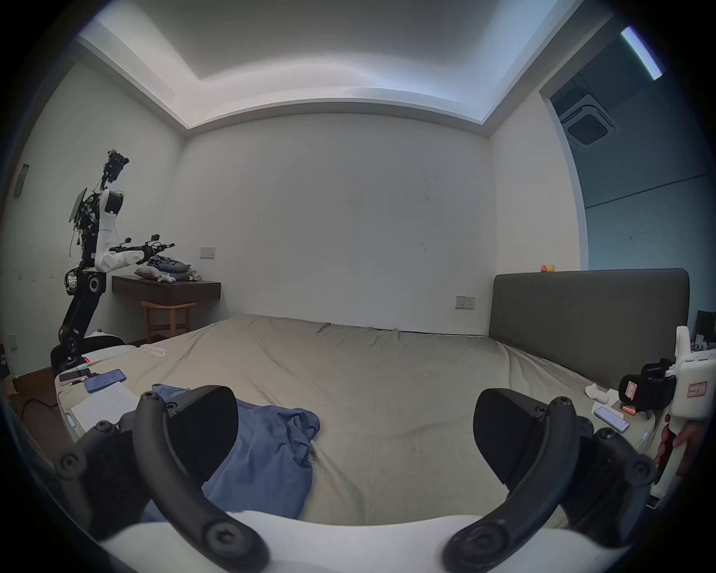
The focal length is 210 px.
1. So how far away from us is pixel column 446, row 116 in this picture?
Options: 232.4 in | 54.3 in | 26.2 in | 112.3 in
54.3 in
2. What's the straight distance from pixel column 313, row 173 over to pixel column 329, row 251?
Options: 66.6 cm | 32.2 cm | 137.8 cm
66.6 cm
